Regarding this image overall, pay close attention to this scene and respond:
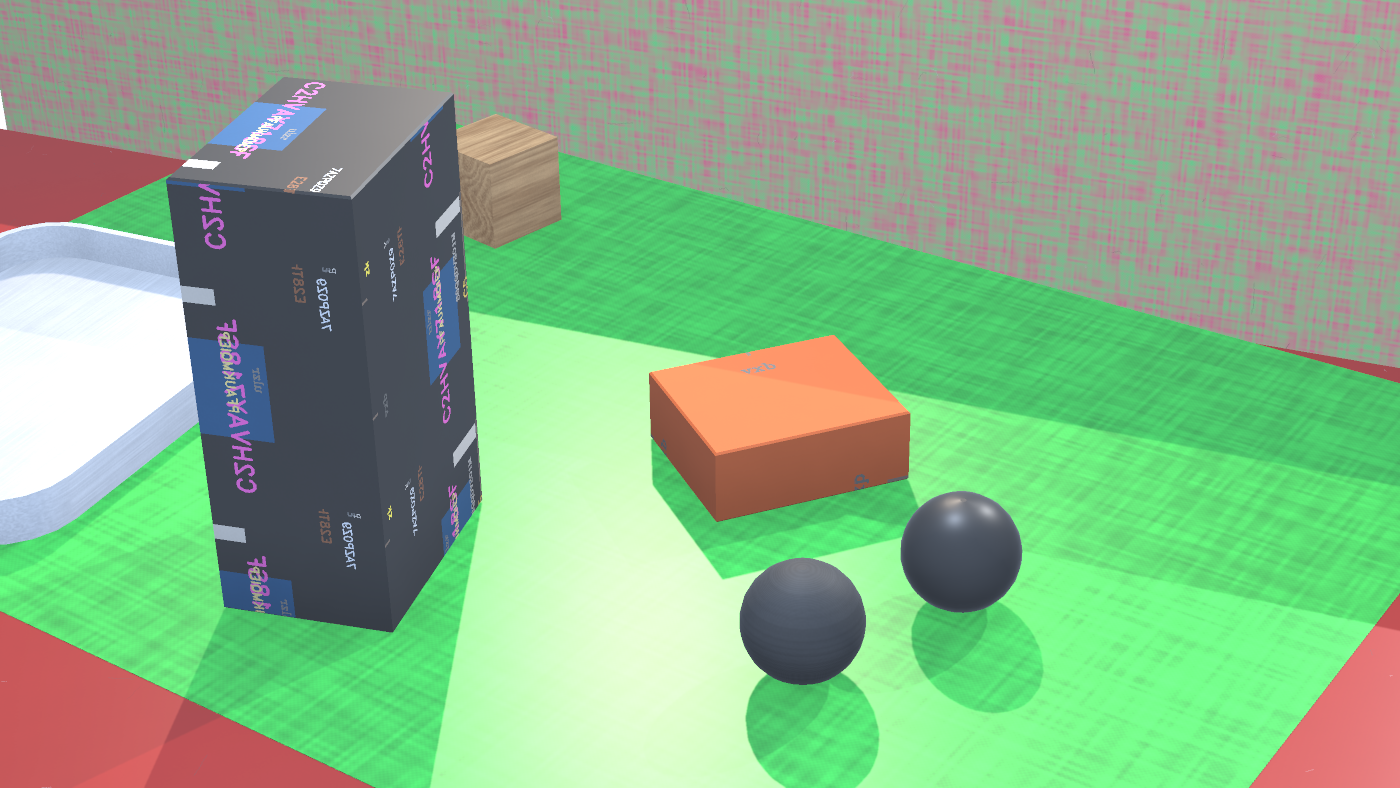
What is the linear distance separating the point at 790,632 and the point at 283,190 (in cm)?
21.8

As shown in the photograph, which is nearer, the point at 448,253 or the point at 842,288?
the point at 448,253

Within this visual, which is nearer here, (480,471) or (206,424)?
(206,424)

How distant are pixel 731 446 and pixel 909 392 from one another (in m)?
0.124

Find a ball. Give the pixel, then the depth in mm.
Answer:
(961, 551), 813 mm

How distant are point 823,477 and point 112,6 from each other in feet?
2.874

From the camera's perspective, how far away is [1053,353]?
1007 mm

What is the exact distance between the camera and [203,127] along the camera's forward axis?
1.615 m

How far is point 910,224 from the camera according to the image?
143.2 centimetres

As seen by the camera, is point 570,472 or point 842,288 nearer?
point 570,472

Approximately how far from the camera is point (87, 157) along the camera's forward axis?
3.960ft

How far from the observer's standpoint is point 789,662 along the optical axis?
2.565ft

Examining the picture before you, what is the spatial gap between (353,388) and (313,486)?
45 millimetres

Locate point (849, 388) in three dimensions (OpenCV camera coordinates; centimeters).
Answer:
(5.8, -0.2, 92.1)

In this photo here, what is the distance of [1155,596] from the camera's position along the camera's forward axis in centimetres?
84.7

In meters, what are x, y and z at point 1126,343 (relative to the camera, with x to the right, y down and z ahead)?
(0.183, -0.022, 1.014)

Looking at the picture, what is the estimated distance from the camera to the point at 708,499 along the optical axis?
0.897 metres

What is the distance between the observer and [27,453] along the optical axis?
0.941 metres
